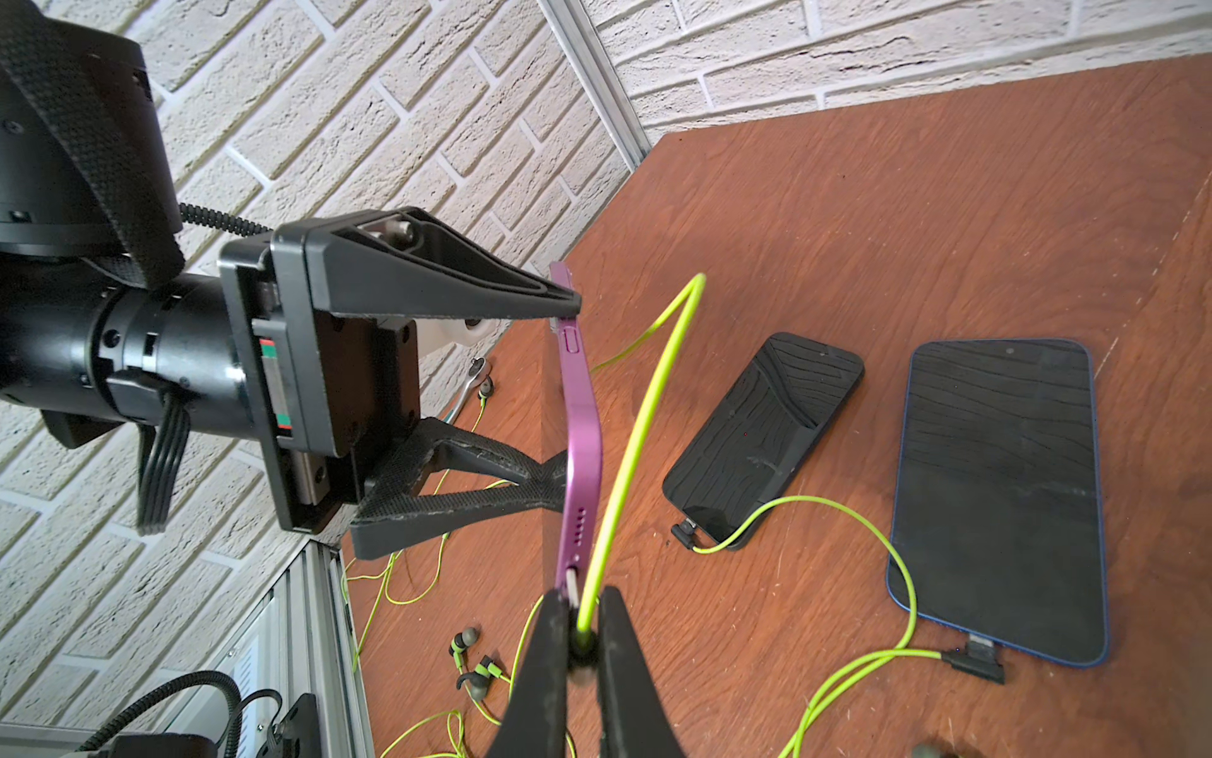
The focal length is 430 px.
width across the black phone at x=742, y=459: 6.7 centimeters
